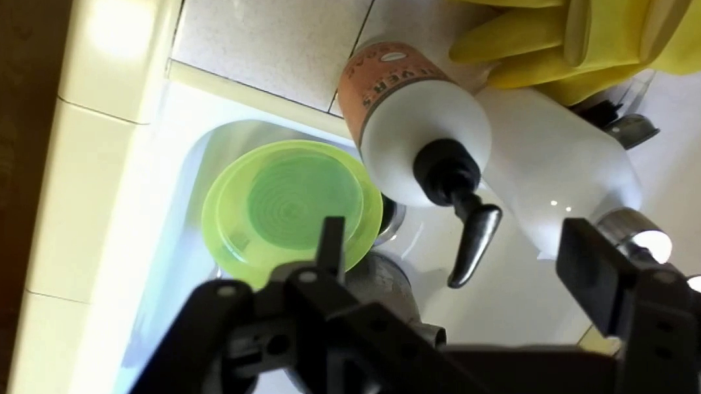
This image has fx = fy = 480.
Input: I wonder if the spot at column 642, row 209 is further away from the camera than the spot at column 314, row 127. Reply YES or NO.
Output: YES.
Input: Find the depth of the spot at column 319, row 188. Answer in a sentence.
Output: The spot at column 319, row 188 appears at a camera distance of 51.1 centimeters.
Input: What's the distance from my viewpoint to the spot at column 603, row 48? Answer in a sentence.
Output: In this image, the depth of the spot at column 603, row 48 is roughly 30.2 centimeters.
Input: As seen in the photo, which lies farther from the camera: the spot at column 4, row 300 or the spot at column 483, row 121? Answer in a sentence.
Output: Looking at the spot at column 4, row 300 and the spot at column 483, row 121, the one further back is the spot at column 4, row 300.
